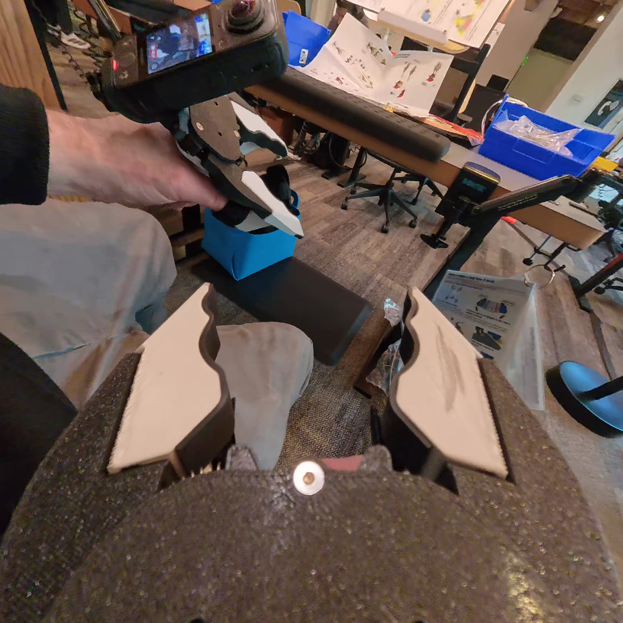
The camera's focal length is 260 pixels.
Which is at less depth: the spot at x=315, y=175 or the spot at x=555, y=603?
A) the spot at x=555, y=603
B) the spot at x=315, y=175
A) the spot at x=555, y=603
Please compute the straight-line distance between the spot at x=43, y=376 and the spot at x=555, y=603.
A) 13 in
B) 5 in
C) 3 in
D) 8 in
A) 13 in
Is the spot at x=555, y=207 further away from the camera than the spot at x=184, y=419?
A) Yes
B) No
A) Yes
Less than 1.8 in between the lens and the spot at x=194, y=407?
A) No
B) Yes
A) No
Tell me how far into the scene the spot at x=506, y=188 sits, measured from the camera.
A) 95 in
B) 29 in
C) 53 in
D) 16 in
D) 16 in
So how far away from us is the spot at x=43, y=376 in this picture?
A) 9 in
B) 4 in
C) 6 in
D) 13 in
A) 9 in
